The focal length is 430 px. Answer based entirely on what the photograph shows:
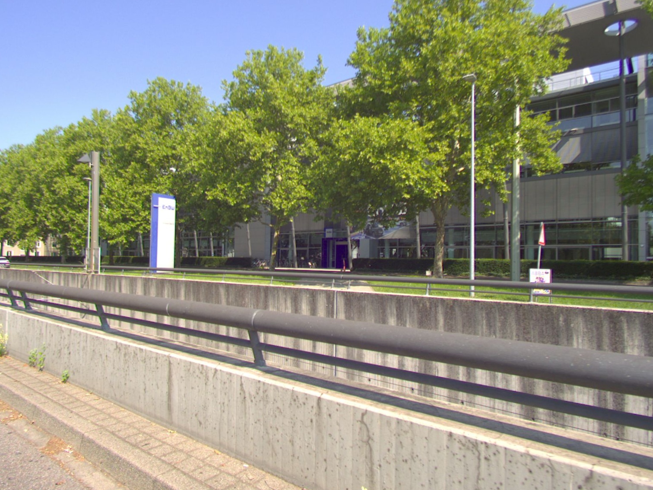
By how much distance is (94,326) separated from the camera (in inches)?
804

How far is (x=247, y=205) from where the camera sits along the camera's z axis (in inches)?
1154

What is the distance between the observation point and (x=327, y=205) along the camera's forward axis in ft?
80.4

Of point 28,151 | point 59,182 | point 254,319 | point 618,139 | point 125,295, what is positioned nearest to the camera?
point 254,319

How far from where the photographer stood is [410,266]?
35.2 meters

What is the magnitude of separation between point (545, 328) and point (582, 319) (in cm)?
66

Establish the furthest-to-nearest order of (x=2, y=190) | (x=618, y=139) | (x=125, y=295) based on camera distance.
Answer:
(x=2, y=190) → (x=618, y=139) → (x=125, y=295)

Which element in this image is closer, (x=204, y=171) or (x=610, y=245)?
(x=204, y=171)

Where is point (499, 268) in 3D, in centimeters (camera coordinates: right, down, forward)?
(1179, 158, 3080)

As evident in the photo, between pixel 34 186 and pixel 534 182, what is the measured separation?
59700mm

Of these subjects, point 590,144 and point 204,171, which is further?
point 590,144

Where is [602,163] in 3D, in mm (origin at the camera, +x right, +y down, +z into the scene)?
(23186, -6701, 38611)

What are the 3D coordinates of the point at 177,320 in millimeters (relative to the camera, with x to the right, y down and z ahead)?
(-5780, 2829, 16205)

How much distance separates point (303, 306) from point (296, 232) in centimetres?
4668

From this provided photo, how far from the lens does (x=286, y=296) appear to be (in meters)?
12.9

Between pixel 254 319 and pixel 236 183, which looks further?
pixel 236 183

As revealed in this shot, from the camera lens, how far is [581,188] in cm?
3937

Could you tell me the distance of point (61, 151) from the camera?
163 feet

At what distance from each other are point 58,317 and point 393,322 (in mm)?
20755

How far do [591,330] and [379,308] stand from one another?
4392 millimetres

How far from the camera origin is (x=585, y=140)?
39396 millimetres

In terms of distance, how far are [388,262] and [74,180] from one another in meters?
35.5

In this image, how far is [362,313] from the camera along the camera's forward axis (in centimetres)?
1129
